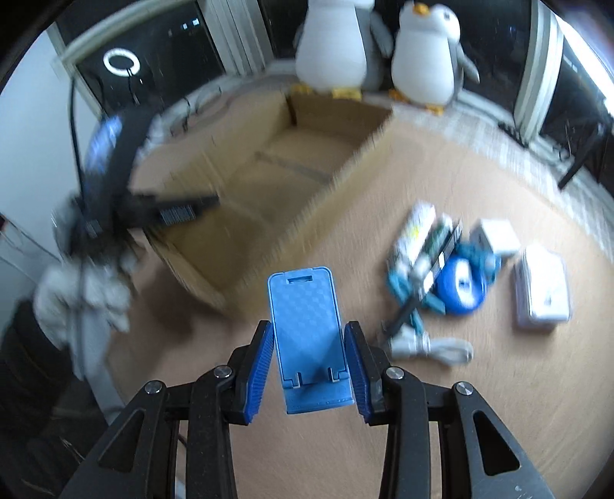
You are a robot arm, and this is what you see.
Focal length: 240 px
> Can you tell if point column 114, row 213 is closer to the camera than point column 186, row 86?
Yes.
> Which is at a greater distance from the camera, point column 359, row 173 or point column 193, row 225?
Point column 193, row 225.
> What distance is point column 358, row 384 from the camera at?
About 81 millimetres.
> Is point column 415, row 231 further back in the scene than point column 293, row 240?
Yes.
> Now find how far point column 293, row 240 is from point column 186, row 86.
About 656 millimetres.
> So how far is point column 358, row 384 from point column 193, row 225?
About 262 millimetres.
